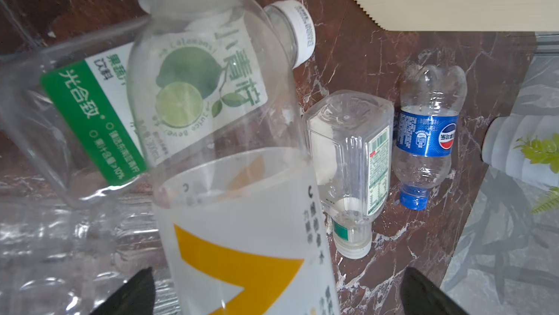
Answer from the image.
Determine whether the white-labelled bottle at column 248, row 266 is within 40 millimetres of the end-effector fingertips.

yes

